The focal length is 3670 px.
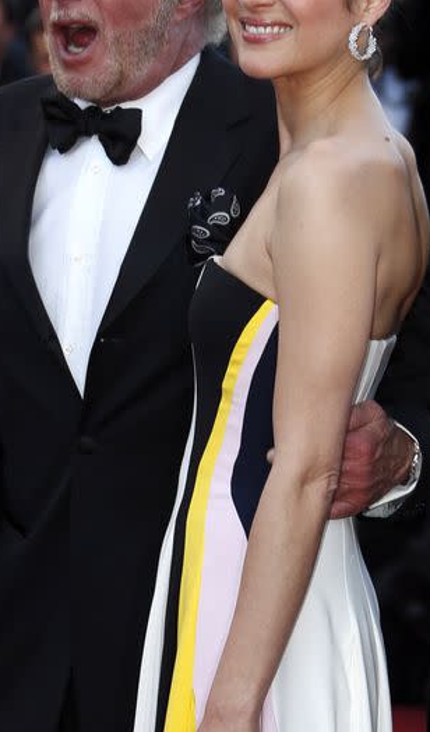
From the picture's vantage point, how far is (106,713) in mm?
5113

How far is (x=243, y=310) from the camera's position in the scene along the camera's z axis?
4.61 meters

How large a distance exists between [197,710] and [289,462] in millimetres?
395

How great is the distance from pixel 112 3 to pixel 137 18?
50 millimetres

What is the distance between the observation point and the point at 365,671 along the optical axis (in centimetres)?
465

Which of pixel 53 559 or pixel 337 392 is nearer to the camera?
pixel 337 392

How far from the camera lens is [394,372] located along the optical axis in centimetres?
525

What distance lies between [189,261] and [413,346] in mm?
379

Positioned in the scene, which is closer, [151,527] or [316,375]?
[316,375]

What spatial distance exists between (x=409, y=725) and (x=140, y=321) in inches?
208

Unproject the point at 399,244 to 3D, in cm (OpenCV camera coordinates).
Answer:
(23, -15, 462)

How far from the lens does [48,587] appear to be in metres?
5.25

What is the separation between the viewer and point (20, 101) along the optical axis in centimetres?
569

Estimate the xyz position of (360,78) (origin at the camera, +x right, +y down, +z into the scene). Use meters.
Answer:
(0.19, -0.38, 4.83)

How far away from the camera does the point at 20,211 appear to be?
17.4 ft

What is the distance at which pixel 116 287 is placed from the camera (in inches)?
201

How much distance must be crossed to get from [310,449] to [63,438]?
866 millimetres

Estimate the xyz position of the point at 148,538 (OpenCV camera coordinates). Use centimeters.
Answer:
(-9, 24, 518)

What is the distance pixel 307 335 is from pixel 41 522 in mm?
965

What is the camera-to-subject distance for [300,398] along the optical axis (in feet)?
14.4
